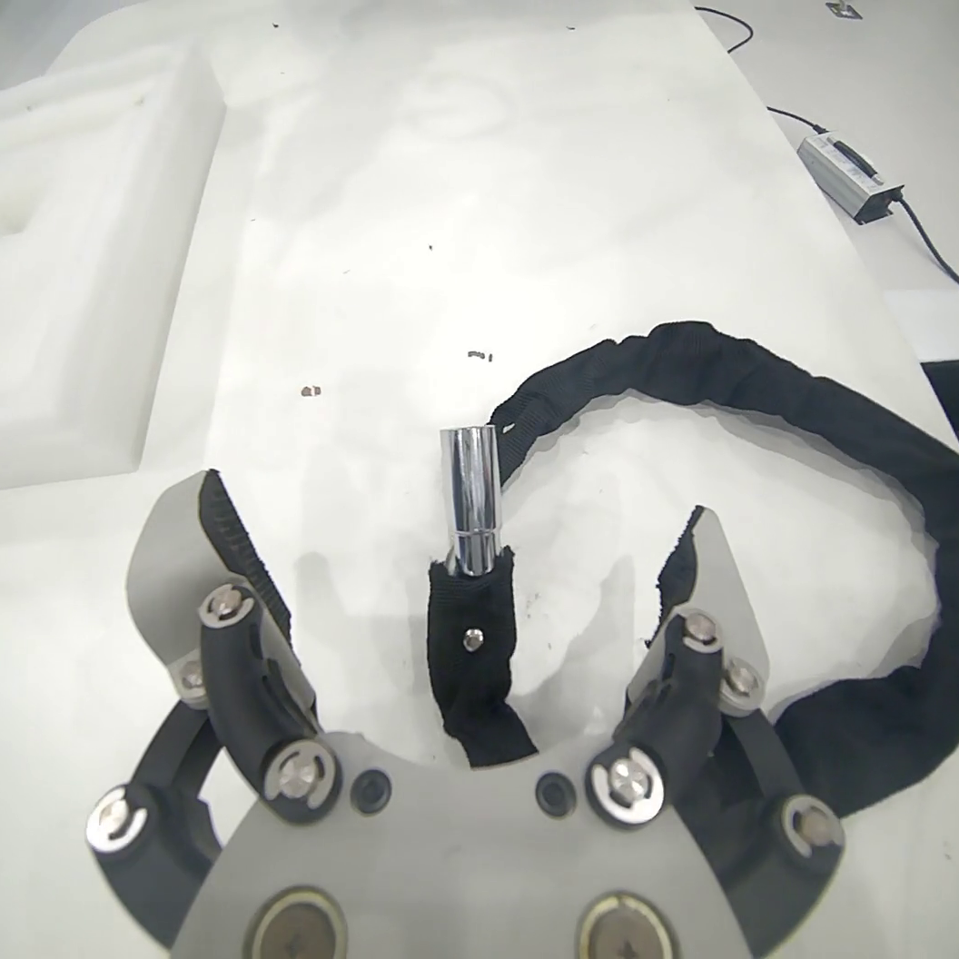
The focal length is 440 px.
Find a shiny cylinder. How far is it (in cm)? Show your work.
Pixel: (469, 448)
Endpoints: (468, 426), (477, 575)
Size in pixels = √((477 - 468)² + (575 - 426)²) = 149 px
Actual size ≈ 4.3 cm
Distance from the camera = focal length × actual size / size in pixels = 440 × 4.3 / 149 = 12.7 cm
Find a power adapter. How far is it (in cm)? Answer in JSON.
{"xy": [844, 174], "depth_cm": 99.9}
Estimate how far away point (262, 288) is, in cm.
22.7
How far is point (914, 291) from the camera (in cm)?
93.5
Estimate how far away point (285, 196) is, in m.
0.26
